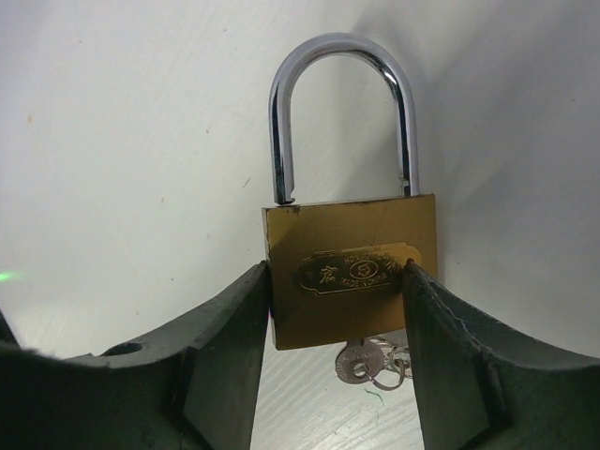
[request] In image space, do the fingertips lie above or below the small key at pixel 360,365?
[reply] above
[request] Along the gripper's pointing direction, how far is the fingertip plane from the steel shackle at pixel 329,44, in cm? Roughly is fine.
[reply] 8
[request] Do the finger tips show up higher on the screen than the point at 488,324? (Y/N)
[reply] Y
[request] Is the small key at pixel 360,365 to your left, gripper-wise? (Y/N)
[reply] N
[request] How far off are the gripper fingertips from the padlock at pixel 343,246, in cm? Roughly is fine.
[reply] 1
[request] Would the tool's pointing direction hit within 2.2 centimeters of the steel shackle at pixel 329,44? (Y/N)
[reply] N
